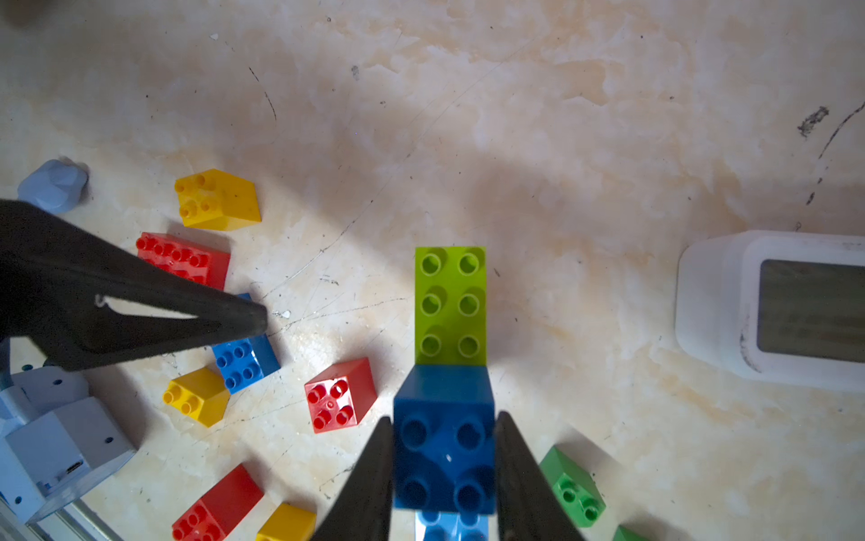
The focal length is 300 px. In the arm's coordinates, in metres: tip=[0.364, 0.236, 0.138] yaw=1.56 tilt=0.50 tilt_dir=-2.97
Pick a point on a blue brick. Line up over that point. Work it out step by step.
Blue brick: pixel (443, 401)
Going straight down, the gripper lands at: (437, 438)
Error right in the picture: about 0.002 m
Error up in the picture: about 0.012 m
Picture right, in the arm's axes = (cos(yaw), sin(yaw)) = (cos(1.56), sin(1.56)) = (0.011, 1.000)
Picture up, in the arm's axes = (-sin(yaw), cos(yaw)) = (-1.000, 0.011)
Move = error right * picture right + error up * picture up = 0.002 * (0.011, 1.000) + 0.012 * (-1.000, 0.011) = (-0.012, 0.002) m
Goal = tip + move = (0.364, 0.236) + (-0.012, 0.002) = (0.352, 0.238) m
Distance to move = sqrt((-0.012)^2 + 0.002^2) = 0.012 m
Already lined up (within 0.02 m)? 0.012 < 0.02, so yes
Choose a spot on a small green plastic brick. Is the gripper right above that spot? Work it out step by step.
Small green plastic brick: pixel (452, 269)
Going straight down, the gripper lands at: (437, 438)
Error right in the picture: about 0.002 m
Error up in the picture: about 0.050 m
Picture right, in the arm's axes = (cos(yaw), sin(yaw)) = (cos(1.56), sin(1.56)) = (0.011, 1.000)
Picture up, in the arm's axes = (-sin(yaw), cos(yaw)) = (-1.000, 0.011)
Move = error right * picture right + error up * picture up = 0.002 * (0.011, 1.000) + 0.050 * (-1.000, 0.011) = (-0.050, 0.003) m
Goal = tip + move = (0.364, 0.236) + (-0.050, 0.003) = (0.314, 0.239) m
Distance to move = sqrt((-0.050)^2 + 0.003^2) = 0.050 m
Lined up (within 0.02 m)? 0.050 >= 0.02, so no
